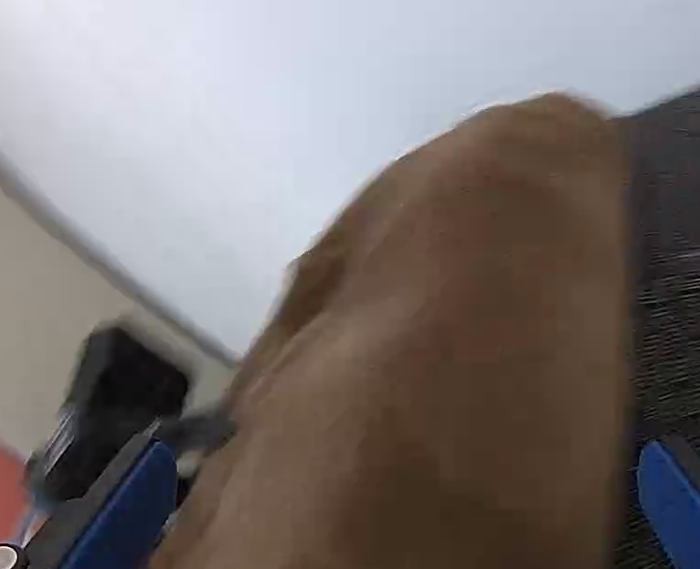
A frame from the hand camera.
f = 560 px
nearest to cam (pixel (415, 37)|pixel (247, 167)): pixel (415, 37)
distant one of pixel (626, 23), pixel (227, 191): pixel (227, 191)
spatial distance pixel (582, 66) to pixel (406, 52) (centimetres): 14.5
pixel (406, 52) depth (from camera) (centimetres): 43.6
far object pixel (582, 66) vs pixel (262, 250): pixel (262, 250)
